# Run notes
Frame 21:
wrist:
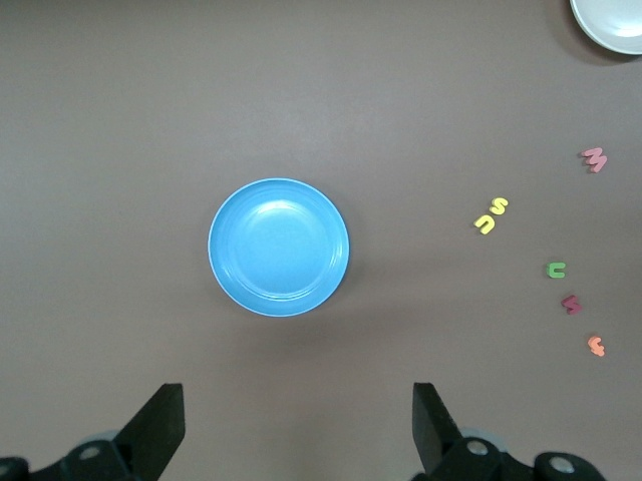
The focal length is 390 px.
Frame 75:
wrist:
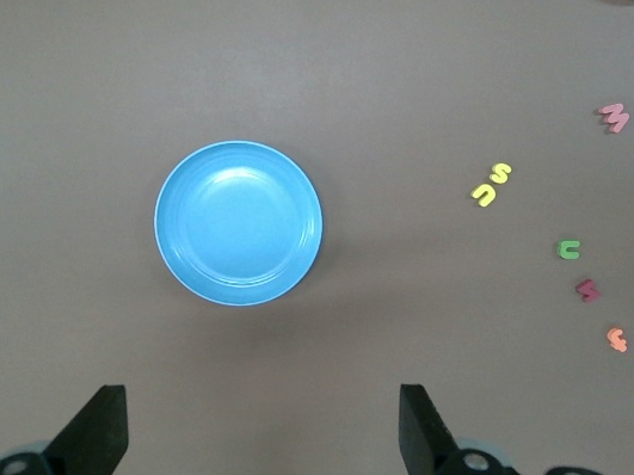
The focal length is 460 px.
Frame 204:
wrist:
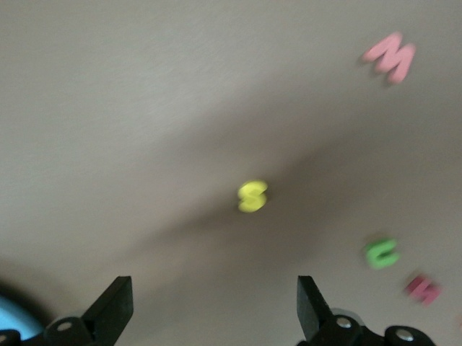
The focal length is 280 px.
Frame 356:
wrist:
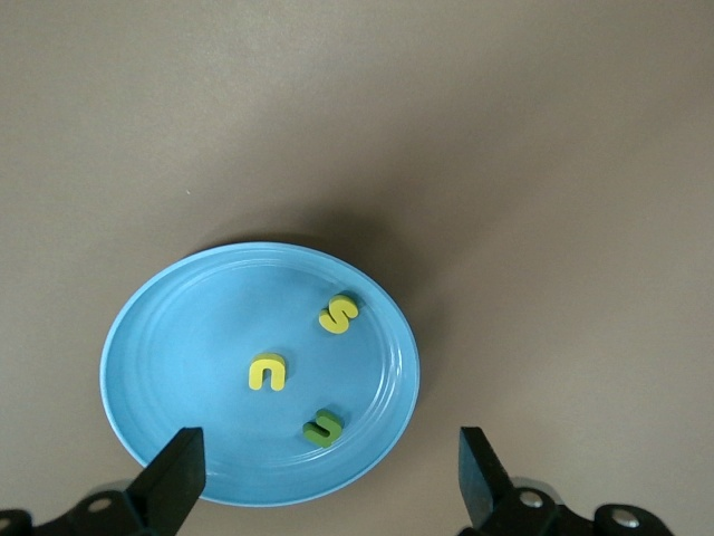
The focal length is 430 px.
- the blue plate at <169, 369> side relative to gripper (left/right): Left.
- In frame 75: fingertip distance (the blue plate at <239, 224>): 40.6 centimetres.
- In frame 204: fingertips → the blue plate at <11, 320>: 20.3 centimetres.
